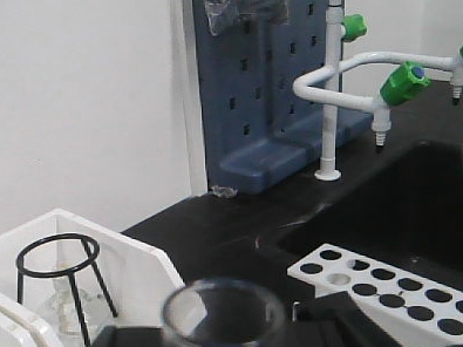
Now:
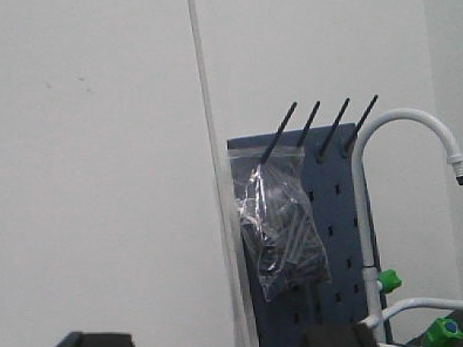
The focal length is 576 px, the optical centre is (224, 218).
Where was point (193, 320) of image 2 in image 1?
[124, 50]
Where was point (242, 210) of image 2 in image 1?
out of view
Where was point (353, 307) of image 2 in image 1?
[307, 62]
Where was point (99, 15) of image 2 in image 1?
out of view
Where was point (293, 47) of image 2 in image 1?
out of view
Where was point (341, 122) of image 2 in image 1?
out of view
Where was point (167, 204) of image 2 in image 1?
out of view
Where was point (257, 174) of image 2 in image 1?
out of view
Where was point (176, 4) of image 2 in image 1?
out of view
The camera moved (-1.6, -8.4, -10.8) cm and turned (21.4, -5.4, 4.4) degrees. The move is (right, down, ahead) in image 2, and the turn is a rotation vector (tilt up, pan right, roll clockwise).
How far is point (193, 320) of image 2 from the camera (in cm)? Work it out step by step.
In image 1: (124, 50)
Lens distortion: small
Corrected for the turn = (124, 50) rotated by (-21.4, 5.4, -4.4) degrees = (178, 276)
Disparity in y = 276 - 320 = -44 px
Pixels from centre = 276 - 218 = 58 px
Depth = (focal length * move down - pixels from centre * move ahead) / disparity = (576 * (-8.4) - 58 * (-10.8)) / (-44) = (-4838.4 - (-626.4)) / (-44) = -4212 / (-44) = 95.7 cm
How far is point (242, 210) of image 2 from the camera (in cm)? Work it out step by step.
In image 1: out of view, so can't triangulate
Depth by eye ≈ 99.6 cm
